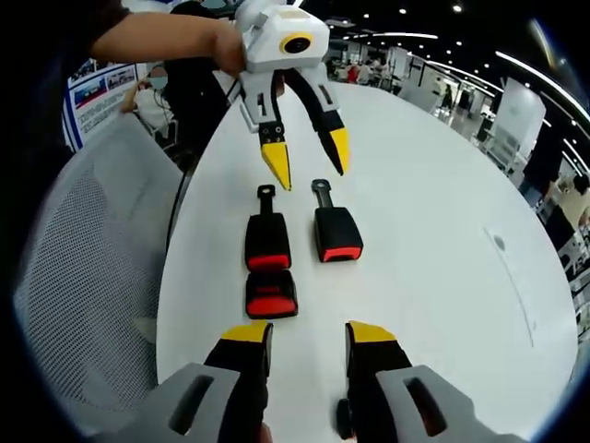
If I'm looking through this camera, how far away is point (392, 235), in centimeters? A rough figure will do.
27 centimeters.
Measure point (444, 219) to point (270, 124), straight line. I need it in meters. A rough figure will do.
0.33 meters.
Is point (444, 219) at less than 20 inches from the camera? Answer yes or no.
Yes.
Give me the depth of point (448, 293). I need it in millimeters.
204 millimeters.
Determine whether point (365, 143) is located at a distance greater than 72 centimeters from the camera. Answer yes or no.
No.
